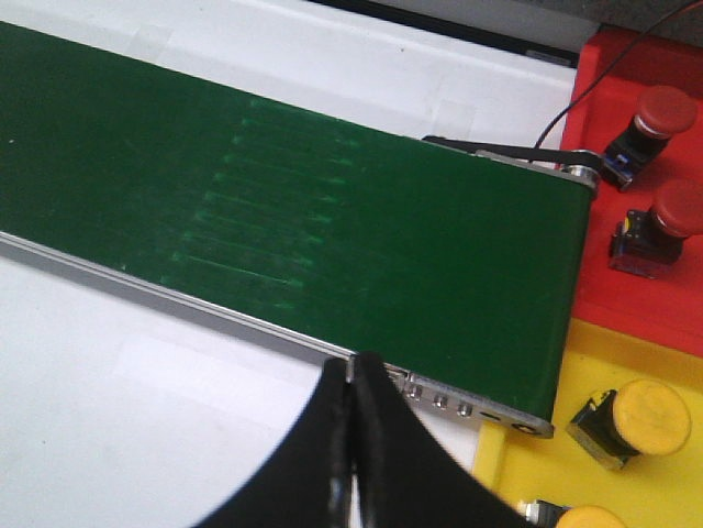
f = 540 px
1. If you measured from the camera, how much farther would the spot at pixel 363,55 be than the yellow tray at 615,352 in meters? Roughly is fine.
0.12
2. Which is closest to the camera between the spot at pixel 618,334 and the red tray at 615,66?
spot at pixel 618,334
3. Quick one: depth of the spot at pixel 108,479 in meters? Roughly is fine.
0.34
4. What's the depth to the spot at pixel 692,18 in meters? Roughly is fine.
0.39
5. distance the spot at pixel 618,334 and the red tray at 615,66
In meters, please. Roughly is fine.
0.24
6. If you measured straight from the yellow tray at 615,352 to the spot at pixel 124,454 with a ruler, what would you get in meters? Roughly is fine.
0.32
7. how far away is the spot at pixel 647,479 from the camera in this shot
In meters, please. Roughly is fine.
0.34
